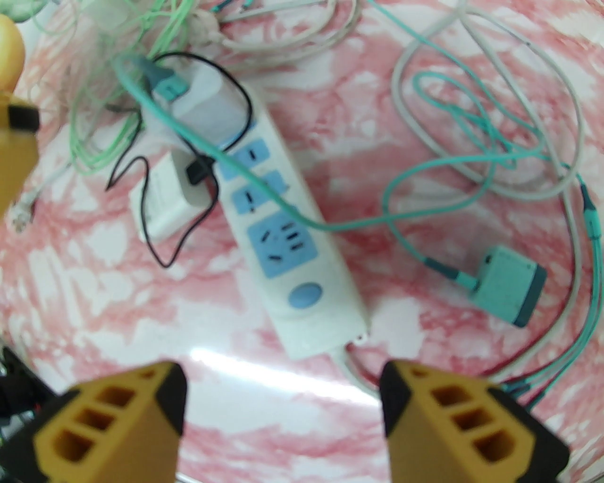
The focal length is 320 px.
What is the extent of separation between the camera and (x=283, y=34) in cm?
22.7

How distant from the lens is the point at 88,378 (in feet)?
0.839

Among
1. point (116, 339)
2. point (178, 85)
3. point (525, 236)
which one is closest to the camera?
point (178, 85)

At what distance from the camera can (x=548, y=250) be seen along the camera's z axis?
0.519 ft

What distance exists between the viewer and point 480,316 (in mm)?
171

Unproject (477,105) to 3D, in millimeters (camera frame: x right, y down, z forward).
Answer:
(139, -88, 178)

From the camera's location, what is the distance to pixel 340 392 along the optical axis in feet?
0.627

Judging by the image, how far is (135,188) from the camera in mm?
228

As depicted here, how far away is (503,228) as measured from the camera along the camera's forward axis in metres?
0.171

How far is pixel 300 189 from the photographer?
0.596ft

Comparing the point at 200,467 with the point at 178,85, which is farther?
the point at 200,467

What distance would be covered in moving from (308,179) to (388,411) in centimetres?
15.8

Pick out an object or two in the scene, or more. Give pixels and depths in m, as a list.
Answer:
- plug (207, 99): 0.149 m
- strip (312, 325): 0.172 m
- loose teal adapter (510, 285): 0.144 m

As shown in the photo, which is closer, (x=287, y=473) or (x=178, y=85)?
(x=178, y=85)

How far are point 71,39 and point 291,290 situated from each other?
512 millimetres

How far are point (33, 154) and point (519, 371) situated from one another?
0.315 m

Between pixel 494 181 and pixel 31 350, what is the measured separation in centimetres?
54.5

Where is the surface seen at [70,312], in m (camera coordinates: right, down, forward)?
(-0.228, 0.089, 0.268)
